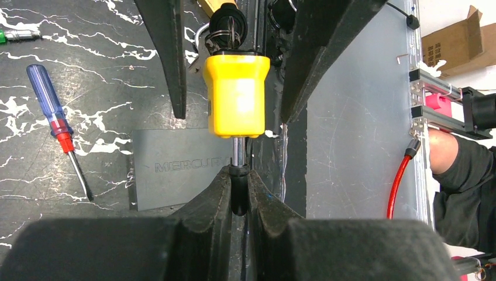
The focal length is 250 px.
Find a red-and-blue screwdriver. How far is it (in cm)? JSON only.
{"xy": [38, 76], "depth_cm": 27.4}
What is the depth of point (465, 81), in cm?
182.9
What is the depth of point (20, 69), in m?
0.28
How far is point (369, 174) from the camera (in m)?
0.57
